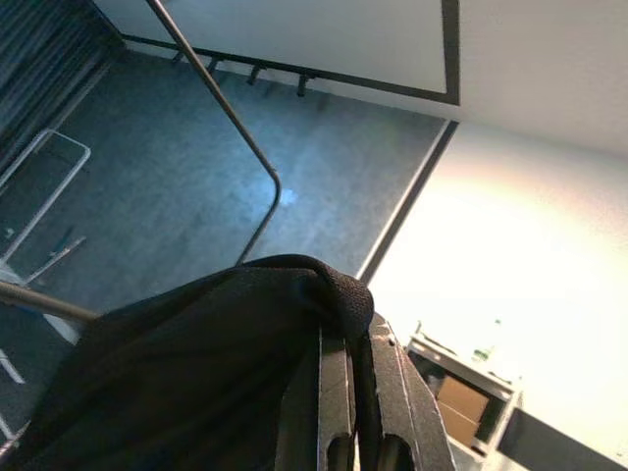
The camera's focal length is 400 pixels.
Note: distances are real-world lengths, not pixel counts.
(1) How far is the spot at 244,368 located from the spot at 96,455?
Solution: Somewhere around 5.1 centimetres.
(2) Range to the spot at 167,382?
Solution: 10.8 centimetres from the camera.
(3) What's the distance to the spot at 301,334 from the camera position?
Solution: The spot at 301,334 sits about 9.5 centimetres away.
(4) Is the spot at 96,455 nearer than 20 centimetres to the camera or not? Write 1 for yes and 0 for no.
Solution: 1
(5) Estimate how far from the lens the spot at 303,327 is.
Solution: Its depth is about 9.4 centimetres.
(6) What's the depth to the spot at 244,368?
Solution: Somewhere near 10.6 centimetres.
